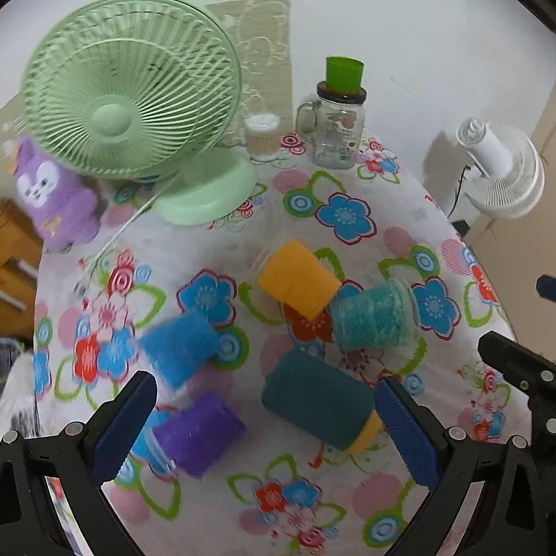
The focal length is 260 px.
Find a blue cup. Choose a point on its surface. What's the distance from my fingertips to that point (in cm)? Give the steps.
Where the fingertips would meet: pixel (263, 366), depth ≈ 13.1 cm
Blue cup: pixel (179, 347), depth ≈ 23.7 cm
Ahead = object depth − fingertip depth = 23.7 − 13.1 = 10.6 cm
Right of the fingertips ≈ -7.9 cm
Down from the fingertips ≈ 1.1 cm
Total distance = √(ahead² + right² + down²) = √(10.6² + (-7.9)² + 1.1²) = 13.3 cm
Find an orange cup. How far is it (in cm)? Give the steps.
Pixel: (297, 278)
Opposite edges: (269, 257), (329, 302)
Span in the image = √((329 − 269)² + (302 − 257)²) = 75 px
Actual span ≈ 7.5 cm
Distance from the camera = focal length × actual span / span in the image = 260 × 7.5 / 75 = 26.0 cm
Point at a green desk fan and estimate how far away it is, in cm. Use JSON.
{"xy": [132, 99], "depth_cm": 14.0}
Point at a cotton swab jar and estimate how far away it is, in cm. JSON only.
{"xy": [261, 137], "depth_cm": 36.3}
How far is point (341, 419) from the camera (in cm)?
20.3
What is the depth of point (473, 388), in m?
0.240
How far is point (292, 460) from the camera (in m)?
0.237
